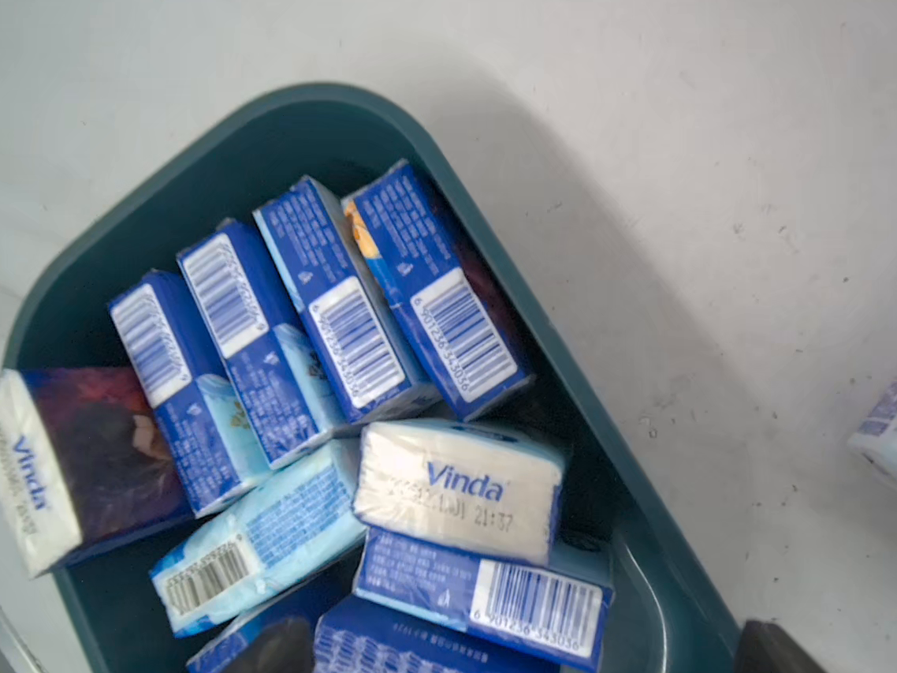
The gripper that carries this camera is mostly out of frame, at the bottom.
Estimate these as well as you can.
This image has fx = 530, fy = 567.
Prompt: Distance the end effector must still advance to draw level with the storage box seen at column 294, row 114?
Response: about 4.6 inches

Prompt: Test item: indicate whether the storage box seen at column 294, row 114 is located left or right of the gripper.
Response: left

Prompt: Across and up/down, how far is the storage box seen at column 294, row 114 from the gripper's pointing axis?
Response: left by 2.9 inches, up by 3.0 inches

